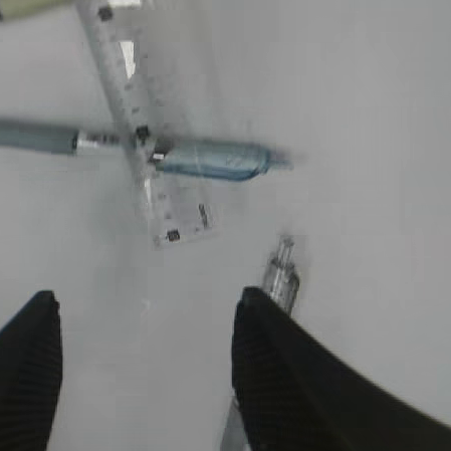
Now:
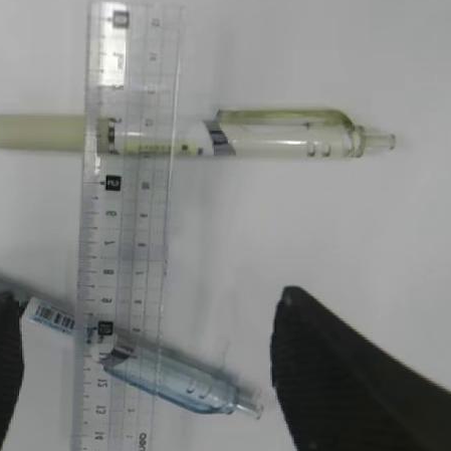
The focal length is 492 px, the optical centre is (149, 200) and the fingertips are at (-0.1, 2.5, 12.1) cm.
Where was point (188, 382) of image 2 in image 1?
[224, 156]
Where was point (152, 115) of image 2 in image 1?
out of view
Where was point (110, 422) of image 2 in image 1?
[172, 204]
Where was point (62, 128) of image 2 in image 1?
out of view
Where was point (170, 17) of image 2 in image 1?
out of view
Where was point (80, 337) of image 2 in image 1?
[127, 146]
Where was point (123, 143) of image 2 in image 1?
out of view
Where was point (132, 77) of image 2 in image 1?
out of view
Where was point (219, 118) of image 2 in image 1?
out of view
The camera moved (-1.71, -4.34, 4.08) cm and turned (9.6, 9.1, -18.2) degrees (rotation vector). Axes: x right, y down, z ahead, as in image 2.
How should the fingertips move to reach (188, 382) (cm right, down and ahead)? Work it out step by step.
Match in image 1: (224, 156)
Lens distortion: small
Without the rotation = (224, 156) rotated by (-9.6, -9.1, 18.2) degrees = (143, 251)
Shift in y = 251 - 382 = -131 px
Pixels from centre = 251 - 200 = 51 px
Depth = (focal length * move down - pixels from centre * move ahead) / shift = (492 * (-4.34) - 51 * 4.08) / (-131) = (-2135.28 - 208.08) / (-131) = -2343.36 / (-131) = 17.9 cm
Right of the camera = (x - centre x) * depth / focal length = (188 - 149) * 17.9 / 492 = 1.4 cm
Down from the camera = (y - centre y) * depth / focal length = (382 - 200) * 17.9 / 492 = 6.6 cm
Offset = (right, down, depth) - fingertips = (1.4, 6.6, 17.9) - (-0.1, 2.5, 12.1) = (1.5, 4.1, 5.8) cm
Would closing now pinch that exact spot? no
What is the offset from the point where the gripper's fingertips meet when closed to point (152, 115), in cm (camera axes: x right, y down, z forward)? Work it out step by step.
Match in image 1: out of view, so can't triangulate
Estimated depth: about 15.9 cm
Right of the camera = (x - centre x) * depth / focal length = (152 - 149) * 15.9 / 492 = 0.1 cm
Down from the camera = (y - centre y) * depth / focal length = (115 - 200) * 15.9 / 492 = -2.7 cm
Offset = (right, down, depth) - fingertips = (0.1, -2.7, 15.9) - (-0.1, 2.5, 12.1) = (0.2, -5.2, 3.8) cm
Would closing now pinch that exact spot? no
